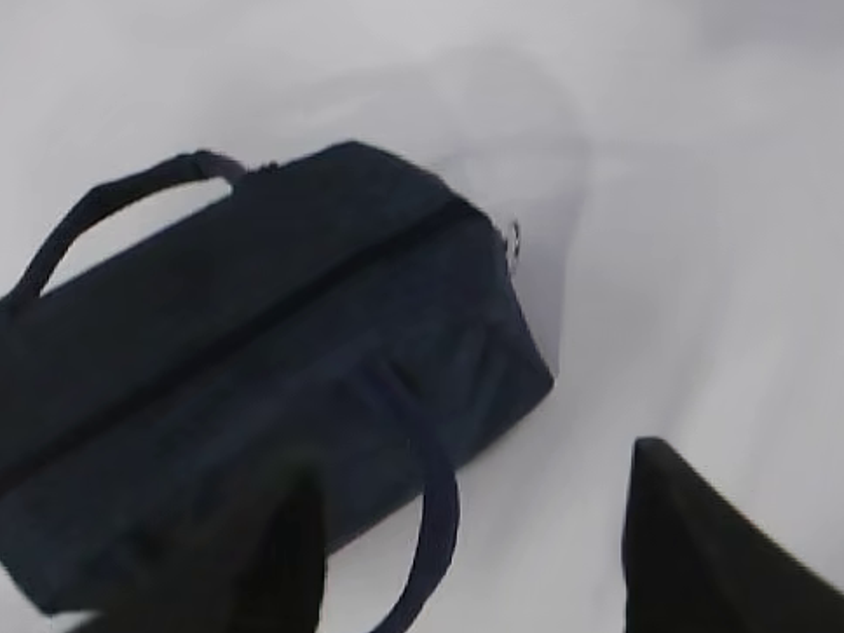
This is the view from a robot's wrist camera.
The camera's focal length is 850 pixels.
Estimate how far from the lens the bag located at (x=246, y=372) is.
A: 12.9 inches
B: 19.2 inches
C: 28.7 inches
D: 42.8 inches
Answer: A
Would a move to the left bring the gripper in line with the bag located at (x=246, y=372)?
A: Yes
B: No
Answer: A
